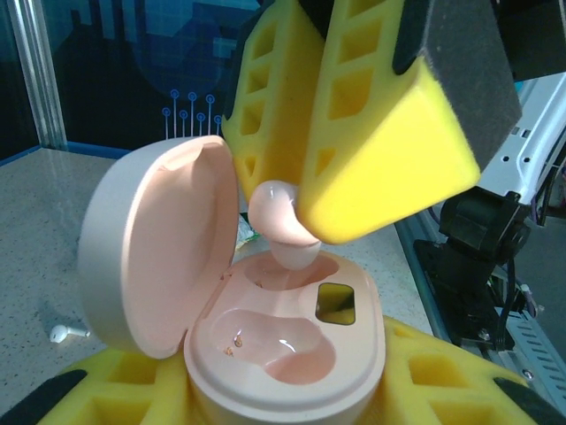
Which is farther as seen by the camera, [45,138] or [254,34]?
[45,138]

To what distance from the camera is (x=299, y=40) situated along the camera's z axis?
95mm

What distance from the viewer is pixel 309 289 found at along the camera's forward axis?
0.080 m

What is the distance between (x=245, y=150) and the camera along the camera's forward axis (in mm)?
94

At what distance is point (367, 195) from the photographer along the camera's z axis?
2.84 inches

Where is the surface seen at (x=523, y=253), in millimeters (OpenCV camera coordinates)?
(402, 70, 570)

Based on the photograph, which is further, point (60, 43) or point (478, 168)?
point (60, 43)

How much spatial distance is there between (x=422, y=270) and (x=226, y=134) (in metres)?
0.452

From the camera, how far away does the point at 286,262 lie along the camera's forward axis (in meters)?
0.091

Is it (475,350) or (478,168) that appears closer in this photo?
(478,168)

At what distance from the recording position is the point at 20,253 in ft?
1.365

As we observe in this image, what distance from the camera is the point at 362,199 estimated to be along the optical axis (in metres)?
0.073

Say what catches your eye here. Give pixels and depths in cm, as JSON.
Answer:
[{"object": "open pink charging case", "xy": [292, 353], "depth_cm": 6.8}, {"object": "white earbud", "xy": [65, 333], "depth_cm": 32.2}]

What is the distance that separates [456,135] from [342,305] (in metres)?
0.043

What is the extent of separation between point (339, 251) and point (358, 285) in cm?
42.7

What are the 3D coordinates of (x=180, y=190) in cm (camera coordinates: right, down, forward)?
(-2.0, -0.4, 6.7)

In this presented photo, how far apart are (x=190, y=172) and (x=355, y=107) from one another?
0.127 ft

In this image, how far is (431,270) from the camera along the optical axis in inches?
18.82
